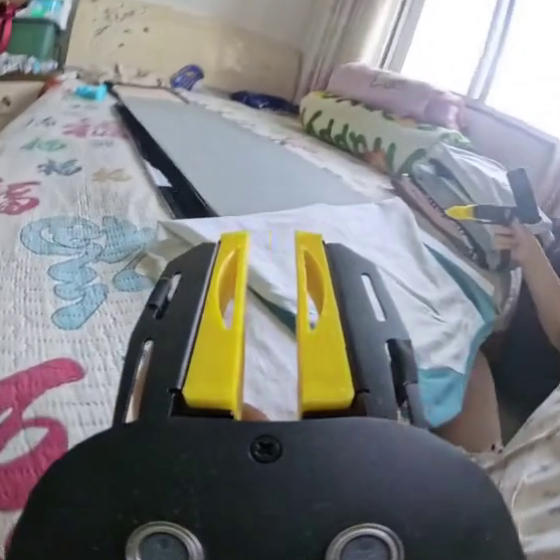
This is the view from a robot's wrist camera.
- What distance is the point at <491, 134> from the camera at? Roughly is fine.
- Seen from the camera, the point at <491, 134> lies at a depth of 2.1 meters.
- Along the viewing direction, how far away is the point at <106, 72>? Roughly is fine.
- Relative to the camera, the point at <106, 72> sits at a depth of 1.9 meters.
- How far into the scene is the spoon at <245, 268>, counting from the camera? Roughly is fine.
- I can't answer that: there isn't a spoon in the photo.
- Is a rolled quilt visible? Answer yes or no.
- yes
